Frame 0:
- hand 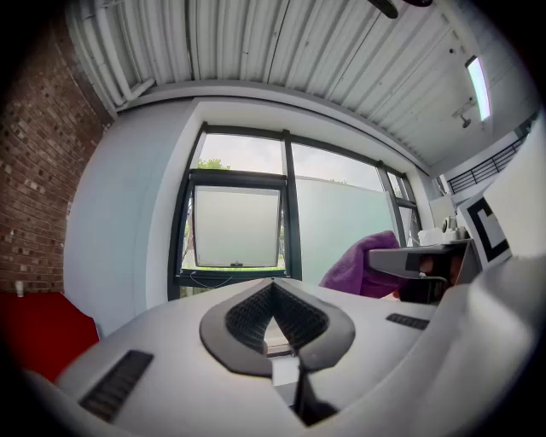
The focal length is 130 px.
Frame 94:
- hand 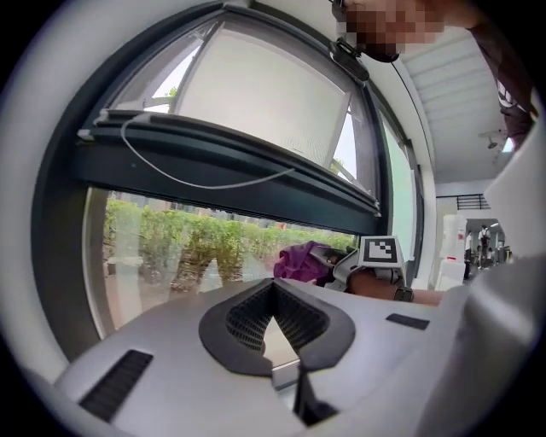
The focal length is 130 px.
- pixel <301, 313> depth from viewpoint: 0.07 meters.
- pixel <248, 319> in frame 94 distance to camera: 0.07 meters.
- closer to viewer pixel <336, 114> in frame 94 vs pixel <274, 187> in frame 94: Pixel <274, 187> in frame 94.
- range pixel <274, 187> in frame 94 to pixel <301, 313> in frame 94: 0.19 meters.
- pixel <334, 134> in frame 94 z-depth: 0.60 meters.
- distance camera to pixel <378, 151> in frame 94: 0.41 meters.
